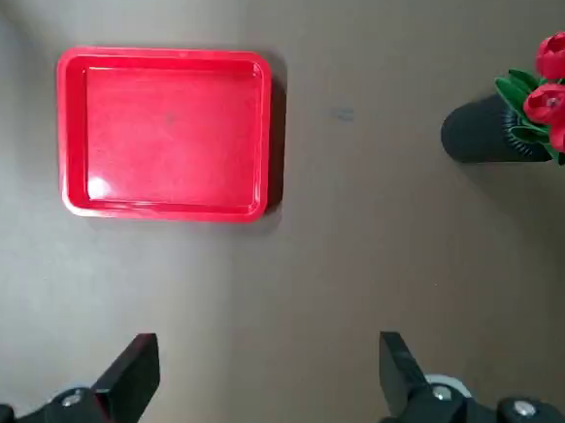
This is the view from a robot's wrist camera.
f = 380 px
The photo places the surface at (77, 376) at a depth of 67 cm.
Relative to the camera, the surface at (27, 205) sits at a depth of 64 cm.
The camera is separated from the surface at (296, 168) by 62 cm.
The camera sees the surface at (548, 21) at a depth of 57 cm.
From the lens, the surface at (70, 236) is about 64 cm away.
